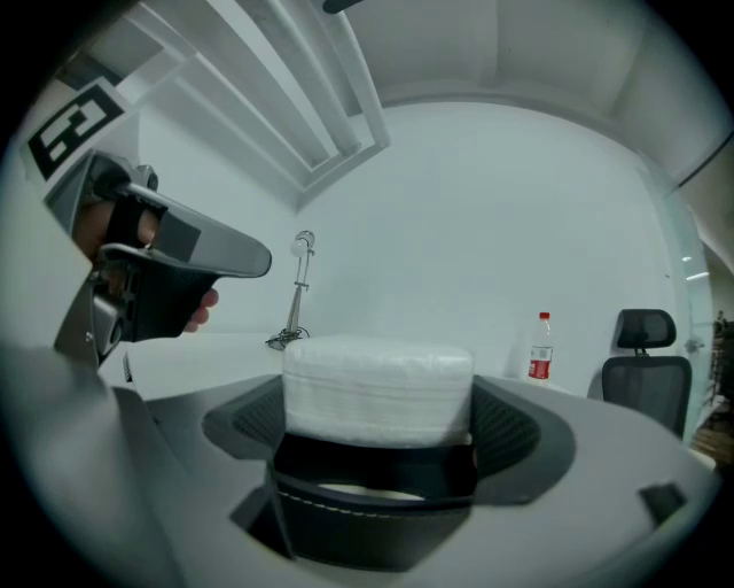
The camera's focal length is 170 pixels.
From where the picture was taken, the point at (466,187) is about 25 inches away.
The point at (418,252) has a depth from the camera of 26 inches.
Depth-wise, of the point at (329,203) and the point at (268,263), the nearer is the point at (268,263).
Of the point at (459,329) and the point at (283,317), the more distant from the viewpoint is the point at (283,317).
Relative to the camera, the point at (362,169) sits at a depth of 34 inches.
